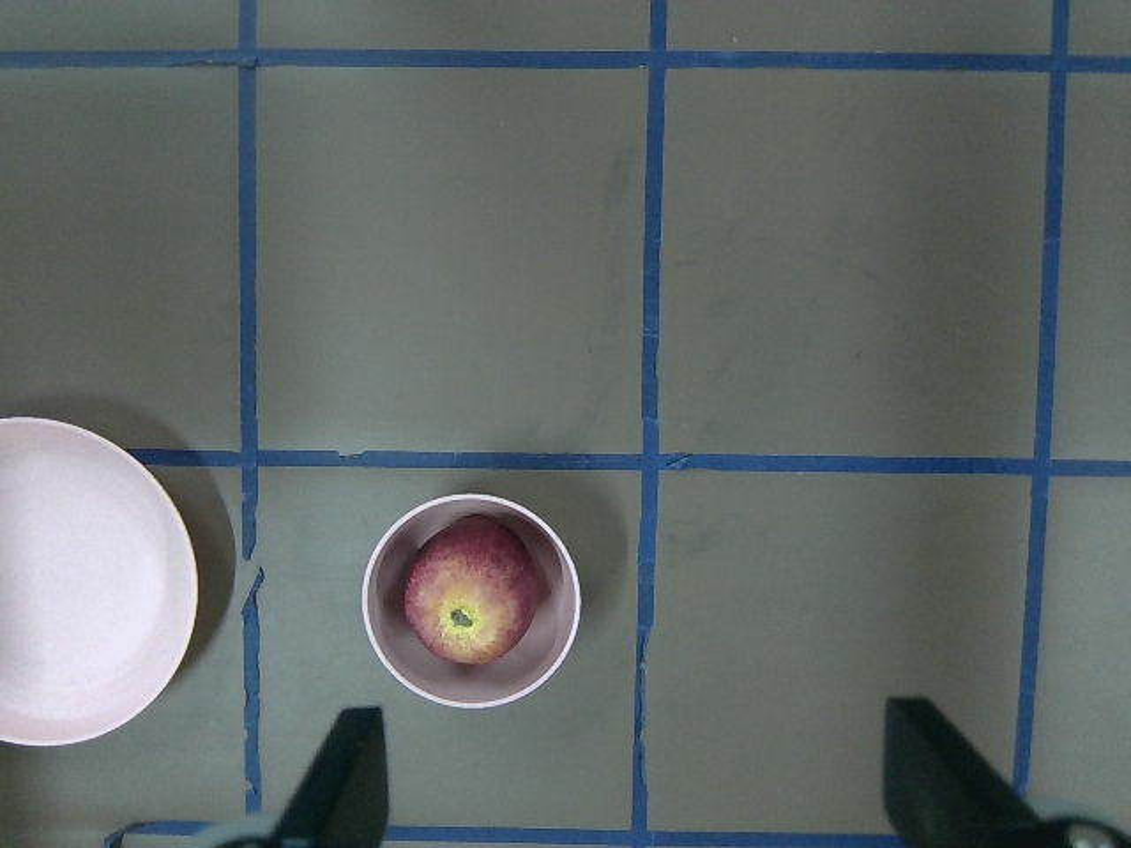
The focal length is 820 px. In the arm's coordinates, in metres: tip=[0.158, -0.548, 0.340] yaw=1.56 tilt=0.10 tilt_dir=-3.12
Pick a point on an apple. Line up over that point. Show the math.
Apple: at (470, 590)
Going straight down, the gripper lands at: (596, 517)
Error right in the image ≈ -0.069 m
Error up in the image ≈ -0.030 m
Image right, in the arm's axes = (cos(yaw), sin(yaw)) = (cos(1.56), sin(1.56)) = (0.011, 1.000)
Image up, in the arm's axes = (-sin(yaw), cos(yaw)) = (-1.000, 0.011)
Move = error right · image right + error up · image up = -0.069 · (0.011, 1.000) + (-0.030) · (-1.000, 0.011) = (0.029, -0.069) m
New position = tip + move = (0.158, -0.548) + (0.029, -0.069) = (0.187, -0.617) m
Length of the move = √(0.029² + (-0.069)²) = 0.075 m
Already lined up (within 0.02 m)? 0.075 ≥ 0.02, so no
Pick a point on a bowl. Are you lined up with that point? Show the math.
Bowl: at (532, 663)
Going straight down, the gripper lands at: (596, 517)
Error right in the image ≈ -0.039 m
Error up in the image ≈ -0.081 m
Image right, in the arm's axes = (cos(yaw), sin(yaw)) = (cos(1.56), sin(1.56)) = (0.011, 1.000)
Image up, in the arm's axes = (-sin(yaw), cos(yaw)) = (-1.000, 0.011)
Move = error right · image right + error up · image up = -0.039 · (0.011, 1.000) + (-0.081) · (-1.000, 0.011) = (0.081, -0.040) m
New position = tip + move = (0.158, -0.548) + (0.081, -0.040) = (0.239, -0.588) m
Length of the move = √(0.081² + (-0.040)²) = 0.090 m
Lined up (within 0.02 m)? 0.090 ≥ 0.02, so no
